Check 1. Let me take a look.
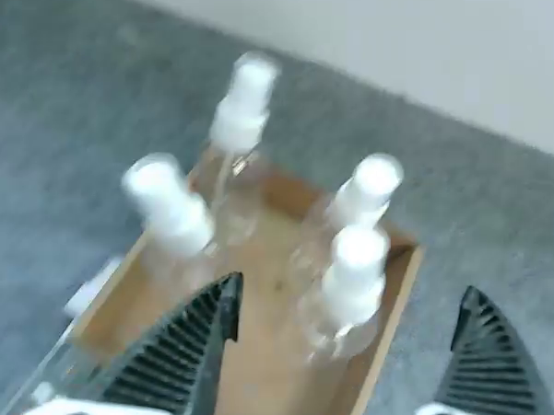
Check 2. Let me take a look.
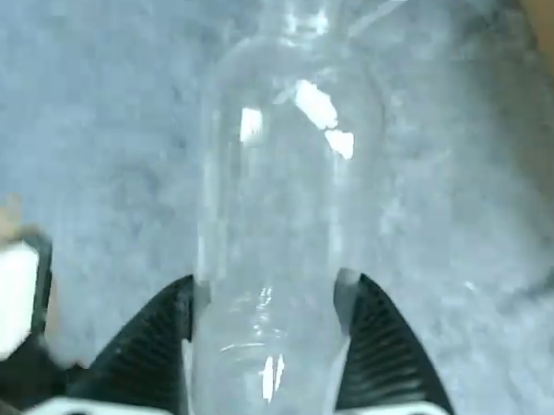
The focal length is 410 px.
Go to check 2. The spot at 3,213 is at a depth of 19 centimeters.
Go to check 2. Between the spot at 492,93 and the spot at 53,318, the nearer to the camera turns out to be the spot at 492,93.
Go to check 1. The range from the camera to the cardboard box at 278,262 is 29 centimeters.
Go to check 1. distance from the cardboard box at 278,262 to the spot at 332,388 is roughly 9 centimeters
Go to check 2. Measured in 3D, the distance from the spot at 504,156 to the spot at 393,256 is 6 centimeters.
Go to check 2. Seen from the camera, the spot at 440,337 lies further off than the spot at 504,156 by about 4 centimeters.
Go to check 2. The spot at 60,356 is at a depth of 22 centimeters.
